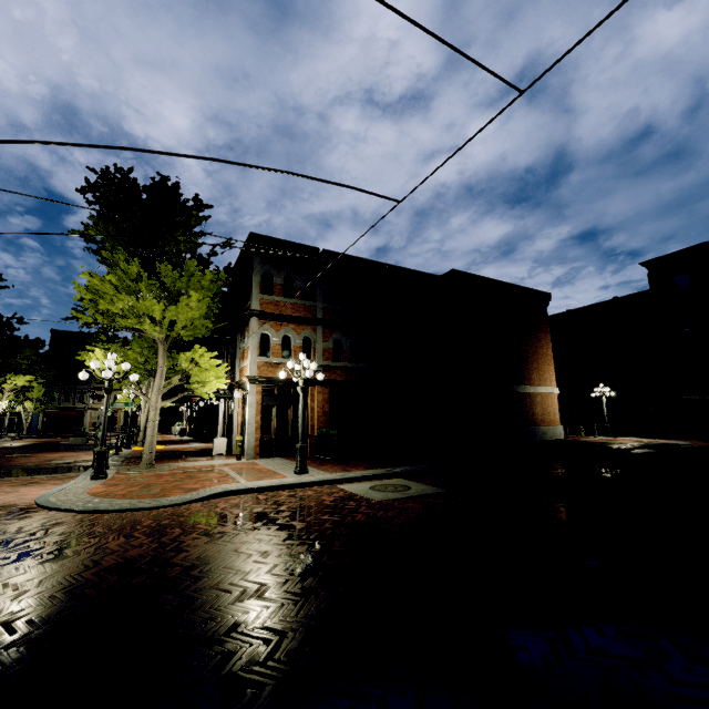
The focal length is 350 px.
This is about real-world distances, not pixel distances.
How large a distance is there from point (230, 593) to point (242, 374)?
13.8 metres

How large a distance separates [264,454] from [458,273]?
50.1 feet

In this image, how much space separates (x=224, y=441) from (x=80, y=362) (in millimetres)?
48237

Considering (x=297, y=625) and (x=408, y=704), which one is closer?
(x=408, y=704)

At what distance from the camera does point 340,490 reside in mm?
8938

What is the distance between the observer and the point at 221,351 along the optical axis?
26.8 m

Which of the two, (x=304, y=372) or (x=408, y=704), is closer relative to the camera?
(x=408, y=704)

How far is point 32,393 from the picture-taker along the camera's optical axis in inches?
1786

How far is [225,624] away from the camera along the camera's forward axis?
3.20m

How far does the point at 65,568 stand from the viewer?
176 inches

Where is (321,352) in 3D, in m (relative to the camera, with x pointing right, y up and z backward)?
(-1.52, 0.08, -16.50)

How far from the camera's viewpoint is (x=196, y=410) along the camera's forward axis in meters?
29.3

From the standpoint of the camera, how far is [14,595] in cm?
381

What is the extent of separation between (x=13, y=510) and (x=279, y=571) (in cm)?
704

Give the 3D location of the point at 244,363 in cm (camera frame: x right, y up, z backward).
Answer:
(-503, -43, -1619)

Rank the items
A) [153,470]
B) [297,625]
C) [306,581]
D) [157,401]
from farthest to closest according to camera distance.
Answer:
[157,401] > [153,470] > [306,581] > [297,625]

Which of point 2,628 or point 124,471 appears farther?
point 124,471

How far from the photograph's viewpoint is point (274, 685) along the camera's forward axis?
2.46 metres

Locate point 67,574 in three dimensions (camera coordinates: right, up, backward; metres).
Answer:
(-3.48, -2.67, -4.30)

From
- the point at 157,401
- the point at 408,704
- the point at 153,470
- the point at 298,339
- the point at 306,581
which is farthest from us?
the point at 298,339

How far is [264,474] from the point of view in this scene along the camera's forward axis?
10758mm

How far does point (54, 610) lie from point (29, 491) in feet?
26.7

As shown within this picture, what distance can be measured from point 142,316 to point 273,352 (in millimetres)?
5116
